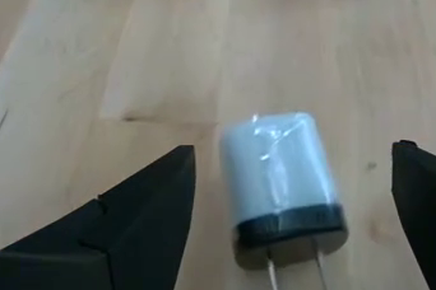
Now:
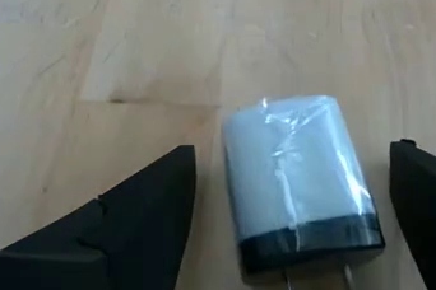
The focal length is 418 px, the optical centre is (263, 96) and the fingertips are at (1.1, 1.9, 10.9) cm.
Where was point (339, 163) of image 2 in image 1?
[313, 165]
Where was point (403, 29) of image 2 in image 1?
[372, 60]
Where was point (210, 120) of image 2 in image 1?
[210, 134]
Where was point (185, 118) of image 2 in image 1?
[188, 134]
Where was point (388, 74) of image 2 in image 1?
[357, 97]
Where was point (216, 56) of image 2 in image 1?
[213, 82]
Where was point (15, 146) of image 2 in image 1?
[42, 157]
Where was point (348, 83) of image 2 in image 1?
[324, 104]
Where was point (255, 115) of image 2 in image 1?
[247, 128]
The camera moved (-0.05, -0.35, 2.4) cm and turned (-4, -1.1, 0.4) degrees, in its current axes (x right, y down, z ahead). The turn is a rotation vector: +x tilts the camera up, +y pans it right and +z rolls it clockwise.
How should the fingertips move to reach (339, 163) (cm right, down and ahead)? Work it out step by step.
Match in image 1: (313, 165)
Lens distortion: small
Corrected for the turn = (313, 165) rotated by (4, 1.1, -0.4) degrees = (321, 135)
Disparity in y = 135 - 163 = -28 px
Pixels from centre = 135 - 96 = 39 px
Depth = (focal length * move down - pixels from centre * move ahead) / disparity = (418 * (-0.35) - 39 * 2.4) / (-28) = (-146.3 - 93.6) / (-28) = -239.9 / (-28) = 8.6 cm
Right of the camera = (x - centre x) * depth / focal length = (339 - 263) * 8.6 / 418 = 1.6 cm
Down from the camera = (y - centre y) * depth / focal length = (163 - 96) * 8.6 / 418 = 1.4 cm
From the fingertips = (right, down, depth) - fingertips = (1.6, 1.4, 8.6) - (1.1, 1.9, 10.9) = (0.5, -0.5, -2.3) cm
Between the fingers? maybe
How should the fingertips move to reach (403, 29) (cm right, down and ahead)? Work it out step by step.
Match in image 1: (372, 60)
Lens distortion: small
Corrected for the turn = (372, 60) rotated by (4, 1.1, -0.4) degrees = (381, 29)
Disparity in x = 381 - 403 = -22 px
Pixels from centre = 381 - 263 = 118 px
Depth = (focal length * move right - pixels from centre * move ahead) / disparity = (418 * (-0.05) - 118 * 2.4) / (-22) = (-20.9 - 283.2) / (-22) = -304.1 / (-22) = 13.8 cm
Right of the camera = (x - centre x) * depth / focal length = (403 - 263) * 13.8 / 418 = 4.6 cm
Down from the camera = (y - centre y) * depth / focal length = (29 - 96) * 13.8 / 418 = -2.2 cm
From the fingertips = (right, down, depth) - fingertips = (4.6, -2.2, 13.8) - (1.1, 1.9, 10.9) = (3.5, -4.1, 2.9) cm
Between the fingers? no
